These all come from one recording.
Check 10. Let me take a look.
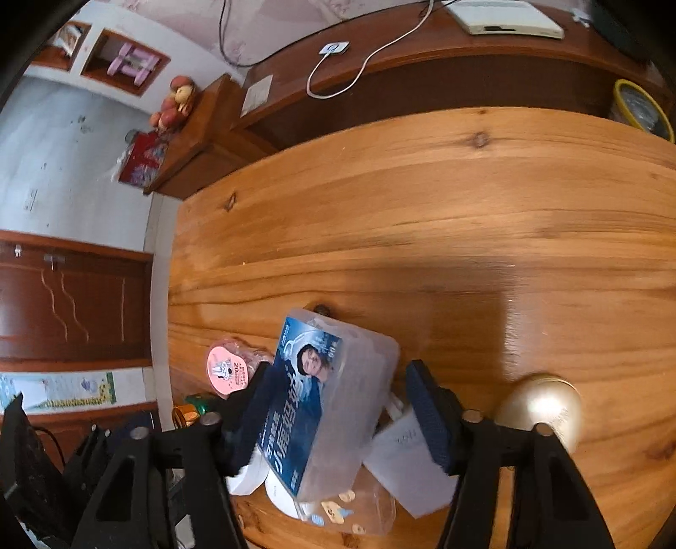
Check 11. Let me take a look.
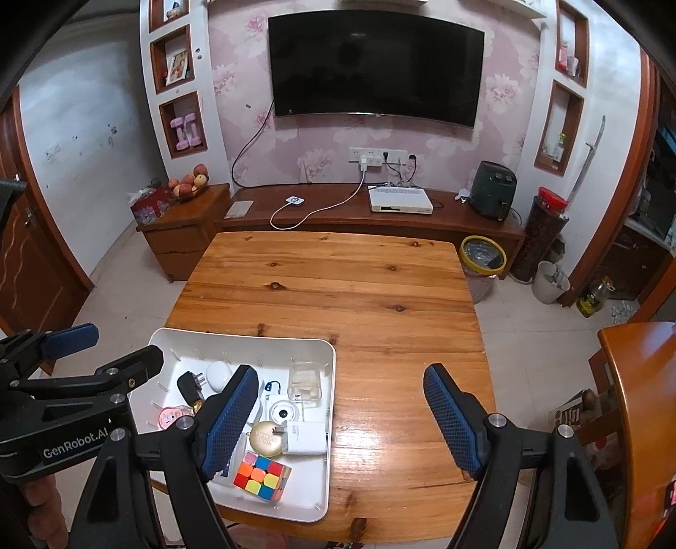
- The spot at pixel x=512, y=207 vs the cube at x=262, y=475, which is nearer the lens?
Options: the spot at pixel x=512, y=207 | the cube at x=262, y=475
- the cube at x=262, y=475
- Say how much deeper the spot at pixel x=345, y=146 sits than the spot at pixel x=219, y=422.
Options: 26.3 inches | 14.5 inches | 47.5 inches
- 47.5 inches
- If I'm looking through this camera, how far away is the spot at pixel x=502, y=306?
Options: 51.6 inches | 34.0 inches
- 51.6 inches
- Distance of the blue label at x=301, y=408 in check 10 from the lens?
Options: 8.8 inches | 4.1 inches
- 4.1 inches
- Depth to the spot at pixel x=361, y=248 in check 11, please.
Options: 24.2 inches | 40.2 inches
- 24.2 inches
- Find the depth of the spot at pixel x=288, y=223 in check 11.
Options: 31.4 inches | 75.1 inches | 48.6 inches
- 48.6 inches
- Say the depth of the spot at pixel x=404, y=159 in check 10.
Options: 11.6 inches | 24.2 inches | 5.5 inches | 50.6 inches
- 5.5 inches
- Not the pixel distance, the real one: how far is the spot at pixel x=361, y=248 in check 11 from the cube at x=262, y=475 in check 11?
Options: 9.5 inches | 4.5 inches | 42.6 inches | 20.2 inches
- 20.2 inches
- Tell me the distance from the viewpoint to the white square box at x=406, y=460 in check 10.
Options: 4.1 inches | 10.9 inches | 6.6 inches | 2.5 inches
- 4.1 inches
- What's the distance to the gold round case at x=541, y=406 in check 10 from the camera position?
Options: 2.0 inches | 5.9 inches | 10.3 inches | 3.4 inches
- 3.4 inches
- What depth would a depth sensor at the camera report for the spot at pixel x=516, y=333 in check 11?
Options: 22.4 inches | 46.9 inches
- 46.9 inches
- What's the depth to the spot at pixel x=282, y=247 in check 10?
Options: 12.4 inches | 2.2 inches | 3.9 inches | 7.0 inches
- 7.0 inches
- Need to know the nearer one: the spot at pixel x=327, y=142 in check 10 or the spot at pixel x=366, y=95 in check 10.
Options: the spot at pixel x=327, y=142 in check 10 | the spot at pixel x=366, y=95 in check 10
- the spot at pixel x=327, y=142 in check 10
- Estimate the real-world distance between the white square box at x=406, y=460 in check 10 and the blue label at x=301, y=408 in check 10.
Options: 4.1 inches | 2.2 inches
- 2.2 inches
